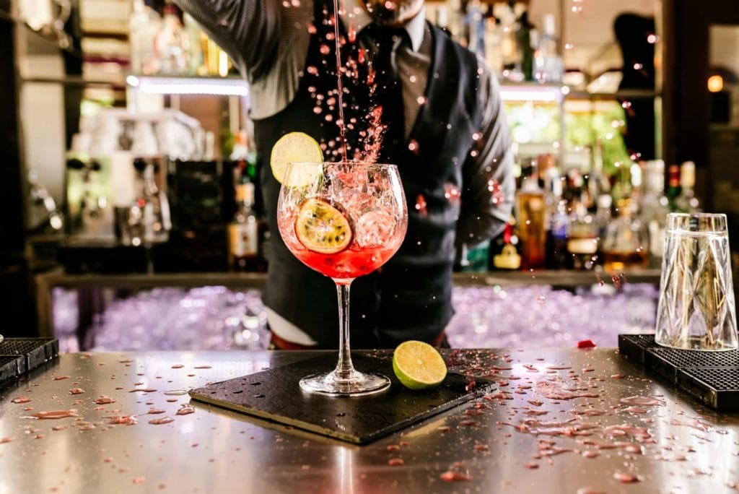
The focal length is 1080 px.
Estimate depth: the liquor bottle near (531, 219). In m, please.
Roughly 2.288 m from the viewpoint.
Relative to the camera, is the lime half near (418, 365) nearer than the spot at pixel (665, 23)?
yes
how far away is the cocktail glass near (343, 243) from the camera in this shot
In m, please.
Maybe 0.999 m.
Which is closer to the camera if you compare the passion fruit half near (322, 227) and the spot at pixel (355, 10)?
the passion fruit half near (322, 227)
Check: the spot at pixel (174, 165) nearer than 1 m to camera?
no
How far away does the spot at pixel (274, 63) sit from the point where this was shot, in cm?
Estimated at 158.7 cm.
